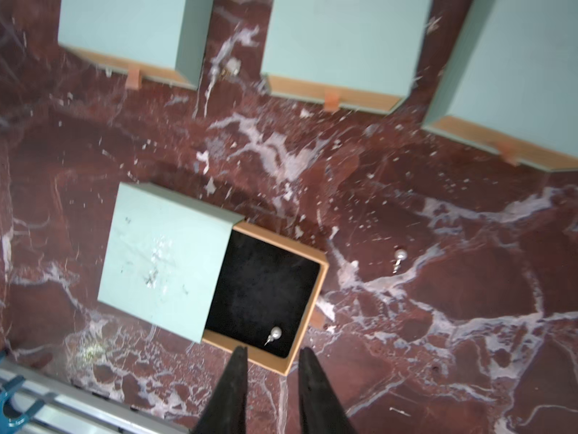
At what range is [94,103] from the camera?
0.203 metres

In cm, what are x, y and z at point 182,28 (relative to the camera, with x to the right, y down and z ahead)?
(-7.1, -11.6, 15.7)

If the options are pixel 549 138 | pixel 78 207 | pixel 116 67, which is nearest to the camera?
pixel 549 138

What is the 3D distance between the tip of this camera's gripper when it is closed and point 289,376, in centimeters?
14.7

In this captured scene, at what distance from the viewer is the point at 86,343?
229 mm

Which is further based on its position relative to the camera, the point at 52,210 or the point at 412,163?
the point at 52,210

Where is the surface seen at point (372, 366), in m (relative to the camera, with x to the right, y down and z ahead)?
(0.069, 0.117, 0.211)

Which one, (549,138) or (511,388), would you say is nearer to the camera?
(549,138)

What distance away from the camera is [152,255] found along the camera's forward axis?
0.176 metres

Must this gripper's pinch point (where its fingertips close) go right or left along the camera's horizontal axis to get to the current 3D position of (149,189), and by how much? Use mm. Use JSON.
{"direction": "left", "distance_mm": 102}

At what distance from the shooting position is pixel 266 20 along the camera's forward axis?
18.5 cm

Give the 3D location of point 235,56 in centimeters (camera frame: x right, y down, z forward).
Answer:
(-4.3, -11.8, 19.0)

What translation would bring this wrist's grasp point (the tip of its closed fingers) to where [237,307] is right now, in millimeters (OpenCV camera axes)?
(-35, 17, 99)

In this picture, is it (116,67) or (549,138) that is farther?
(116,67)

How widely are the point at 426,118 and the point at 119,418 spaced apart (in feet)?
1.242

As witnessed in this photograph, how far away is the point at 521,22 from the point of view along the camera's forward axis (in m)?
0.145

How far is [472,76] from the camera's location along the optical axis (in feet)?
0.490

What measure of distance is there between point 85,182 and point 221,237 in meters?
0.151

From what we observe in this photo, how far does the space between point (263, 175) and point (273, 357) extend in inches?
5.39

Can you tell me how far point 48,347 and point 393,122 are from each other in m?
0.382

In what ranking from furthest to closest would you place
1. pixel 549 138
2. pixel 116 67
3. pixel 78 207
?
pixel 78 207, pixel 116 67, pixel 549 138

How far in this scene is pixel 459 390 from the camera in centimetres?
20.8

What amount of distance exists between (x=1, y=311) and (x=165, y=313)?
21.5cm

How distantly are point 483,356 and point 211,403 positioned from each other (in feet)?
0.748

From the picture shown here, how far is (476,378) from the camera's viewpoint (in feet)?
0.676

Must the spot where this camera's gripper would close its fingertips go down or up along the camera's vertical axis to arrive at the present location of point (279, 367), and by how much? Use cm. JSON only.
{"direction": "down", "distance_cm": 5.7}

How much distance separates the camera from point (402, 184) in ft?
0.634
